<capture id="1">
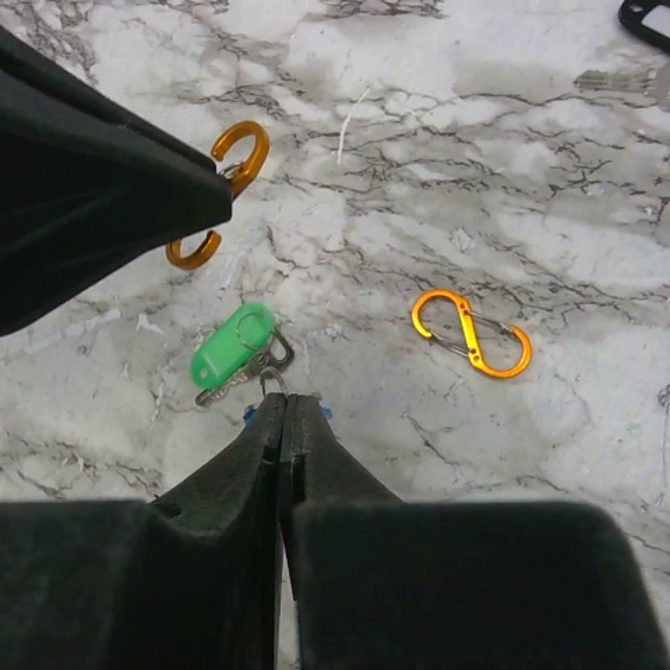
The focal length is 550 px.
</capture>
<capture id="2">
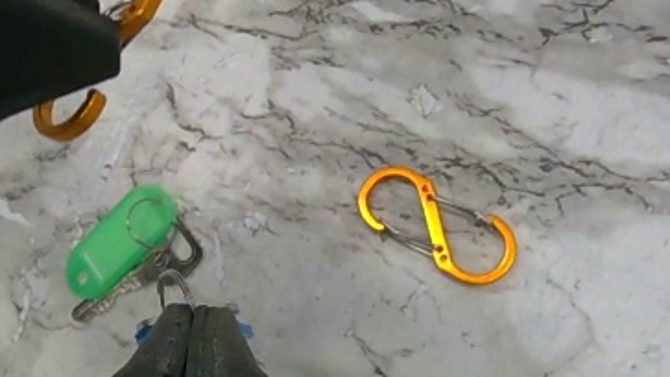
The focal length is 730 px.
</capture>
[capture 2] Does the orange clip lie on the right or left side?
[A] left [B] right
B
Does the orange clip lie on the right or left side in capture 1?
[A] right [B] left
A
